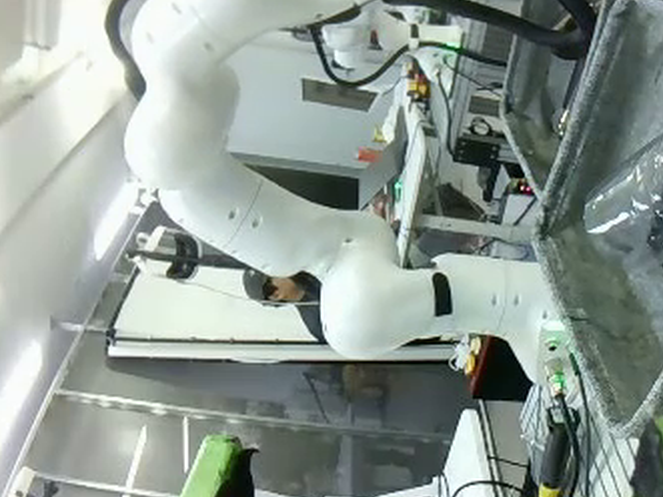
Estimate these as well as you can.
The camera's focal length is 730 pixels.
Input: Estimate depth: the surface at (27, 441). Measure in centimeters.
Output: 336.0 cm
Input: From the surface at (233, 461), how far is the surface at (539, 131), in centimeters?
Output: 77.7 cm
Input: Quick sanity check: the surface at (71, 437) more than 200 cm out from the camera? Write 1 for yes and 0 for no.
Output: 1
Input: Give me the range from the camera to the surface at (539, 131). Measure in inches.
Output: 33.0 in
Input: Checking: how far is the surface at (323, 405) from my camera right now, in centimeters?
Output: 412.7 cm
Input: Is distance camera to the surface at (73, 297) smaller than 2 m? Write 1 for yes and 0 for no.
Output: 0
